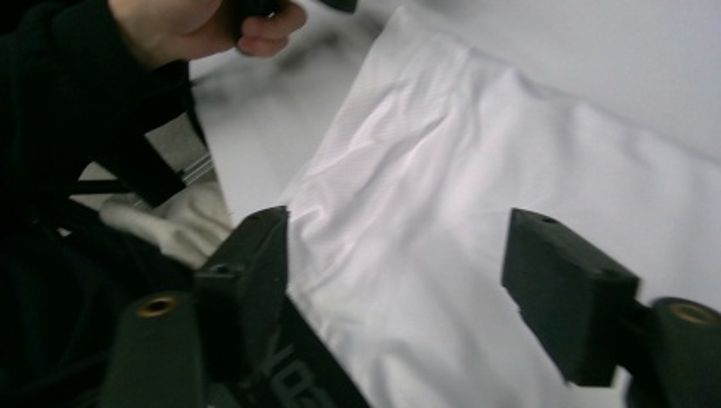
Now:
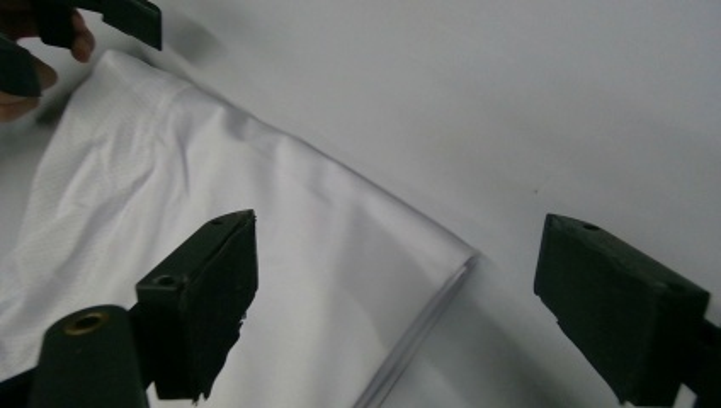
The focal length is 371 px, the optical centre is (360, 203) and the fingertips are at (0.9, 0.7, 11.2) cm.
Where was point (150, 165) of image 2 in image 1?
[444, 112]
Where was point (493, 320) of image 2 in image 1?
out of view
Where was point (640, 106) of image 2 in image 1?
out of view
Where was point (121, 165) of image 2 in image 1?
[416, 109]
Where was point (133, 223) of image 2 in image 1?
[424, 162]
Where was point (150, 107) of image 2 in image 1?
[448, 58]
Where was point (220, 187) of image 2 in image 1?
[516, 138]
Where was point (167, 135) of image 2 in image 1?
[464, 85]
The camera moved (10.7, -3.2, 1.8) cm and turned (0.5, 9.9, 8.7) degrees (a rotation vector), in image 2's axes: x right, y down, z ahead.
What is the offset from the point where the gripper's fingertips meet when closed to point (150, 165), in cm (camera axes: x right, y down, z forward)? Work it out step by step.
In image 1: (444, 112)
Lens distortion: small
With the camera's turn undone = (444, 112) rotated by (-0.5, -9.9, -8.7) degrees = (365, 111)
Parallax in x = 365 - 150 = 215 px
Pixels from centre = 365 - 360 = 5 px
Depth = (focal length * move right - pixels from centre * move ahead) / parallax = (371 * 10.7 - 5 * 1.8) / 215 = (3969.7 - 9) / 215 = 3960.7 / 215 = 18.4 cm
Right of the camera = (x - centre x) * depth / focal length = (150 - 360) * 18.4 / 371 = -10.4 cm
Down from the camera = (y - centre y) * depth / focal length = (165 - 203) * 18.4 / 371 = -1.9 cm
Offset = (right, down, depth) - fingertips = (-10.4, -1.9, 18.4) - (0.9, 0.7, 11.2) = (-11.3, -2.6, 7.2) cm
Would the fingertips close on that exact spot? no
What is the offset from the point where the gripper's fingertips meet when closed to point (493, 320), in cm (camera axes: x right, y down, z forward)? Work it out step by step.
In image 1: out of view, so can't triangulate
Estimated depth: about 12.5 cm
Right of the camera = (x - centre x) * depth / focal length = (493 - 360) * 12.5 / 371 = 4.5 cm
Down from the camera = (y - centre y) * depth / focal length = (320 - 203) * 12.5 / 371 = 3.9 cm
Offset = (right, down, depth) - fingertips = (4.5, 3.9, 12.5) - (0.9, 0.7, 11.2) = (3.6, 3.2, 1.3) cm
Would the fingertips close on that exact spot? no
